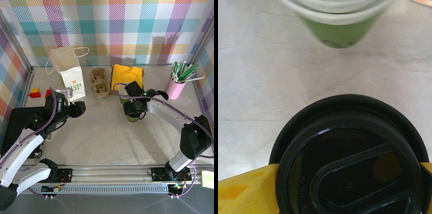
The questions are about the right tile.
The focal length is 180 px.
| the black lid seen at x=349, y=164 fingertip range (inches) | 0.6 |
